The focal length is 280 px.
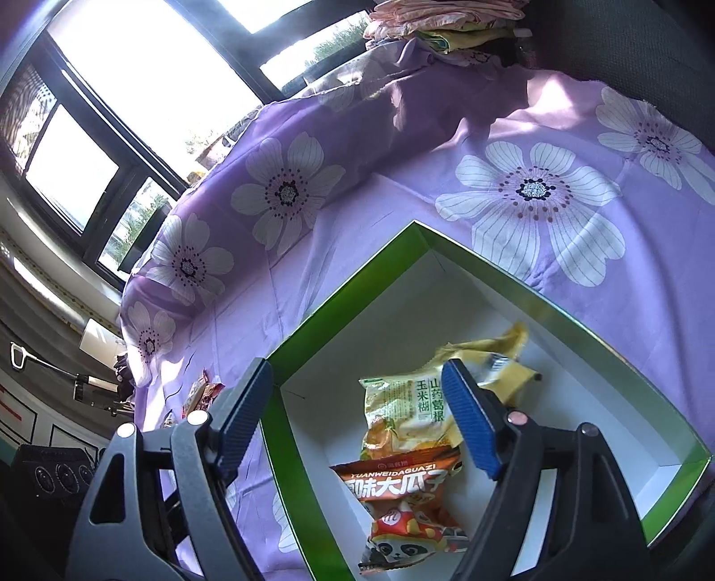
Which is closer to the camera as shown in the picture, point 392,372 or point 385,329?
point 392,372

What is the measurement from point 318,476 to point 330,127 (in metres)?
0.531

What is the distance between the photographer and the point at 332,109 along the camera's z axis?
43.5 cm

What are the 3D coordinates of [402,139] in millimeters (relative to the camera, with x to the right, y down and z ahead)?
(74, -261, 416)

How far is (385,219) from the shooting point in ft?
1.171

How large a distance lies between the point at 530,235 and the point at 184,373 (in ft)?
2.039

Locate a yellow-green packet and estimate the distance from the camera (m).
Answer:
[407,411], 0.173 m

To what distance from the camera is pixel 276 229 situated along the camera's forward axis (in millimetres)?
530

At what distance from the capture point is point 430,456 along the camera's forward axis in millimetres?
139

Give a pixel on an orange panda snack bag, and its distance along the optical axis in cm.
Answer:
(407,501), 11.9 cm

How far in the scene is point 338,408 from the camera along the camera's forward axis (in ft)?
0.786

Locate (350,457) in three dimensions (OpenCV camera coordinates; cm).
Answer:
(-0.8, 14.2, 20.3)

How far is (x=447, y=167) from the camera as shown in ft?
1.174

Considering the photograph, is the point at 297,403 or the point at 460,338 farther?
the point at 297,403

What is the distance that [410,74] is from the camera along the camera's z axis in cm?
38.9

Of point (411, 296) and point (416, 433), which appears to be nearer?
point (416, 433)

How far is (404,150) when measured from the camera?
0.422 metres

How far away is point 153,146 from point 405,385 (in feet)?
4.477

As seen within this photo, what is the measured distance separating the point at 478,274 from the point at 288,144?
0.463 meters
